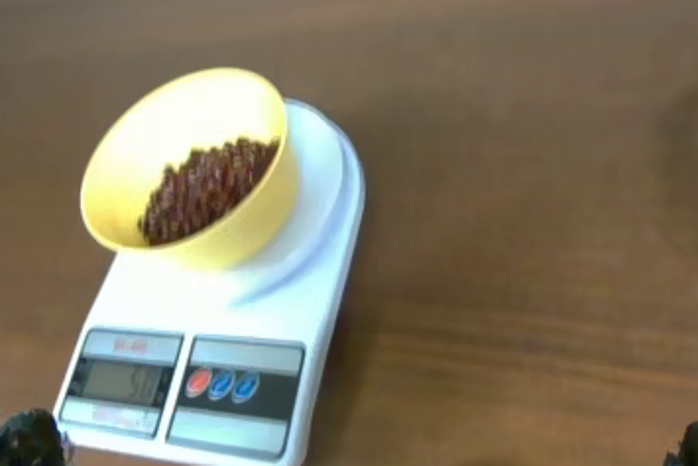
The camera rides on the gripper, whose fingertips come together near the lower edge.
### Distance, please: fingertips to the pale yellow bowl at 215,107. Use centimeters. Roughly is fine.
about 31 cm

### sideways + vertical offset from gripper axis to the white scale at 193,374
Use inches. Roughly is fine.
left: 4 in, down: 6 in

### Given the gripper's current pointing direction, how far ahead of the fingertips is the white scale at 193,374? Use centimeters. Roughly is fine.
about 20 cm

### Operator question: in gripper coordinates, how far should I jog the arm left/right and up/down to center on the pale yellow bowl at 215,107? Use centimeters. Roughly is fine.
left: 10 cm, down: 3 cm

